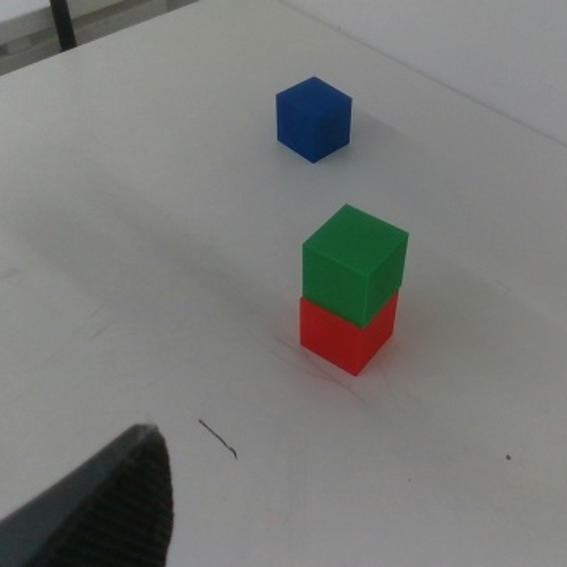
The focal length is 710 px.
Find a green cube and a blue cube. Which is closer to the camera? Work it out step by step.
Green cube: pixel (356, 249), depth ≈ 45.3 cm
Blue cube: pixel (314, 104), depth ≈ 67.5 cm
Depths: 45.3 < 67.5
Answer: green cube
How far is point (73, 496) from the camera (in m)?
0.088
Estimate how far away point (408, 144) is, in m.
0.726
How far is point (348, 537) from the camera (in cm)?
43.8
